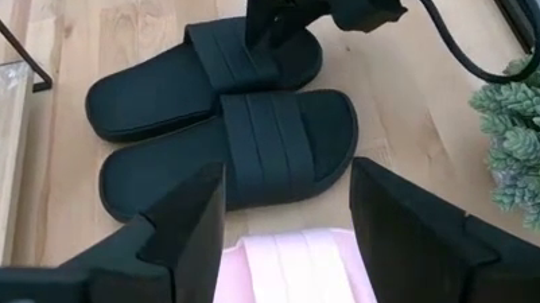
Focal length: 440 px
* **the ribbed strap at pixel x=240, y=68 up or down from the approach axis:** down
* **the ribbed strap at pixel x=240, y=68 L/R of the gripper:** left
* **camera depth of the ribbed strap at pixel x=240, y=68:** 407 millimeters
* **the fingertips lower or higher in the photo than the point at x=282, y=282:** higher
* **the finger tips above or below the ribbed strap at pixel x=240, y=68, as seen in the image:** below
